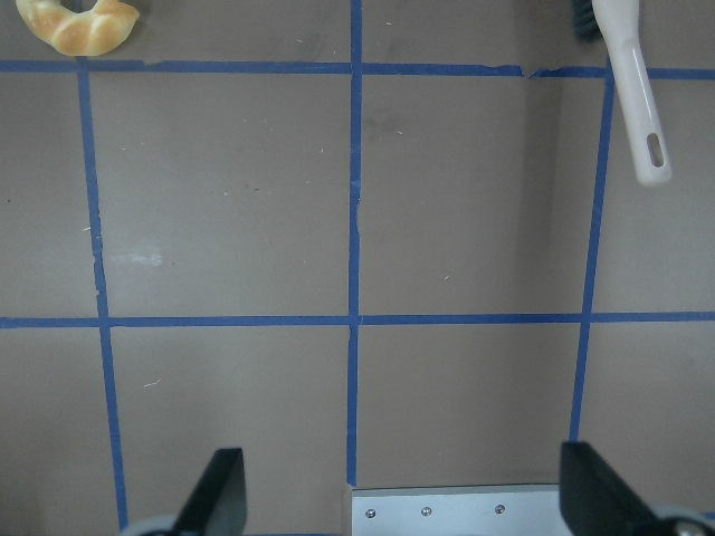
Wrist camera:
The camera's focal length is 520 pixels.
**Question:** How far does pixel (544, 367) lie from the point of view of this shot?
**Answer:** 0.538 meters

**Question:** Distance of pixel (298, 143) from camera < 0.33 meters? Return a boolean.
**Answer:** False

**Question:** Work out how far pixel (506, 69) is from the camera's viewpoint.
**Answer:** 0.474 meters

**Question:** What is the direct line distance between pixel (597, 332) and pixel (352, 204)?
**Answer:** 0.283 meters

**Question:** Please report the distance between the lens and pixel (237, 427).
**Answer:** 0.536 meters

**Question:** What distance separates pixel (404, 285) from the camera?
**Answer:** 0.512 meters

